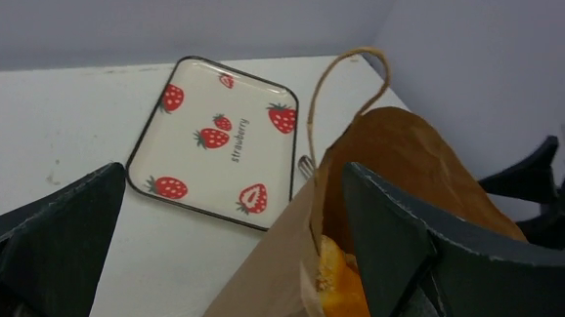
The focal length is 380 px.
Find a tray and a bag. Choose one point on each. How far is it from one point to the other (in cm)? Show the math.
Tray: pixel (214, 153), depth ≈ 65.5 cm
Bag: pixel (270, 297), depth ≈ 25.8 cm
Gap in the image plane ≈ 9.5 cm
Depth gap = 65.5 - 25.8 = 39.7 cm
Total distance = sqrt(gap in the image plane^2 + depth gap^2) = sqrt(9.5^2 + 39.7^2) = 40.8 cm
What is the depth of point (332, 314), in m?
0.305
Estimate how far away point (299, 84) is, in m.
0.878
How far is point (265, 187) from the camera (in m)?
0.637
